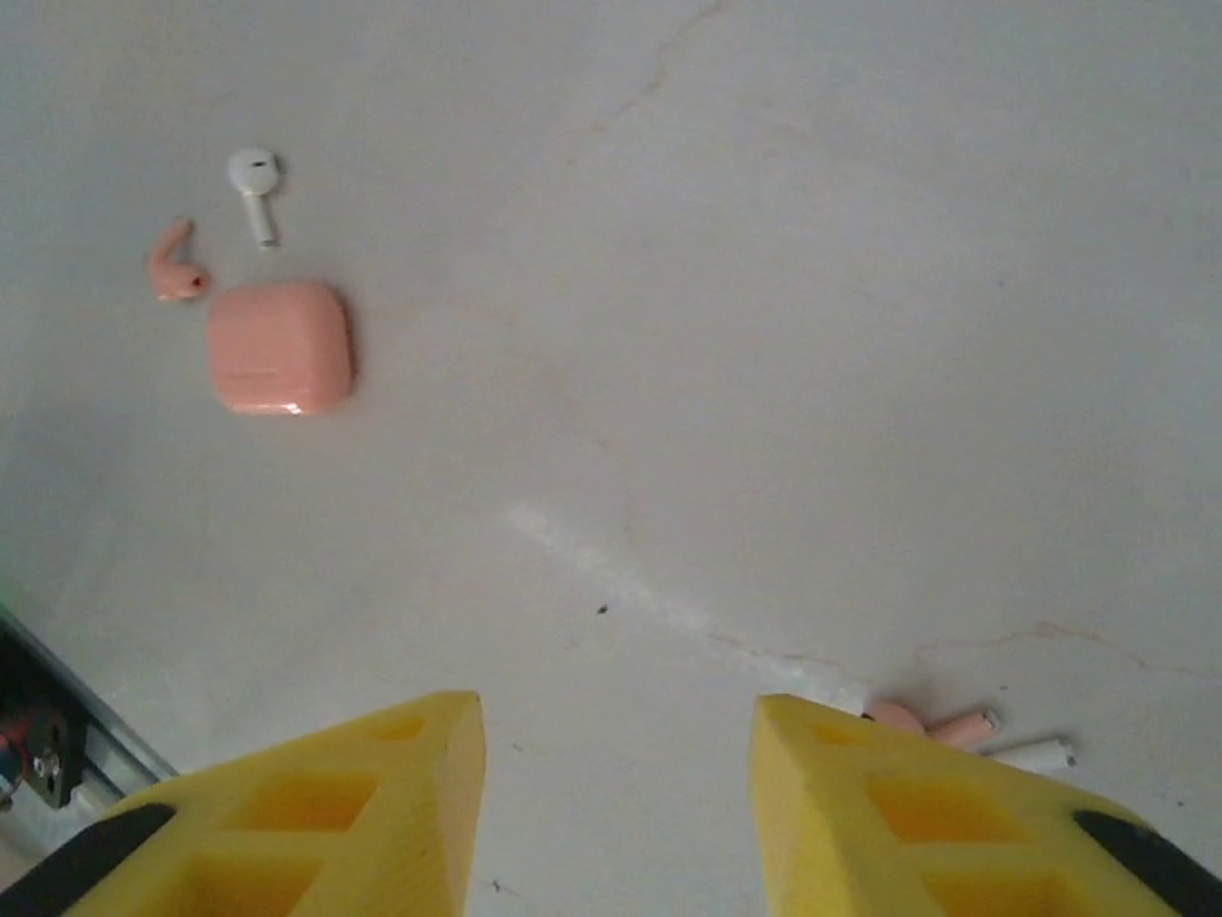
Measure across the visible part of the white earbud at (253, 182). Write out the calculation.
Actual size ≈ 2.9 cm
Opposite edges: (253, 149), (253, 234)
Size in pixels = 234 - 149 = 85 px
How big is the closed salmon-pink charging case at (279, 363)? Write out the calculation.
Actual size ≈ 4.3 cm
Opposite edges: (275, 283), (282, 412)
Size in pixels = sqrt((282 - 275)^2 + (412 - 283)^2) = 129 px
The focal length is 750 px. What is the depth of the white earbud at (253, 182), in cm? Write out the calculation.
Distance from the camera = focal length * actual size / size in pixels = 750 * 2.9 / 85 = 25.6 cm
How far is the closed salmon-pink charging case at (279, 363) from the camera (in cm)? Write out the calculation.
Distance from the camera = focal length * actual size / size in pixels = 750 * 4.3 / 129 = 25.0 cm
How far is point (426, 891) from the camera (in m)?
0.069
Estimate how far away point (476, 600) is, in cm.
25.2
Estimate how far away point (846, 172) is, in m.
0.176
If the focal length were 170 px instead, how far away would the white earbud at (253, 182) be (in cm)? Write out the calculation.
Distance from the camera = focal length * actual size / size in pixels = 170 * 2.9 / 85 = 5.8 cm
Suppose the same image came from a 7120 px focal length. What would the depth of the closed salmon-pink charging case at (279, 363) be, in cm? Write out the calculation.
Distance from the camera = focal length * actual size / size in pixels = 7120 * 4.3 / 129 = 237.3 cm
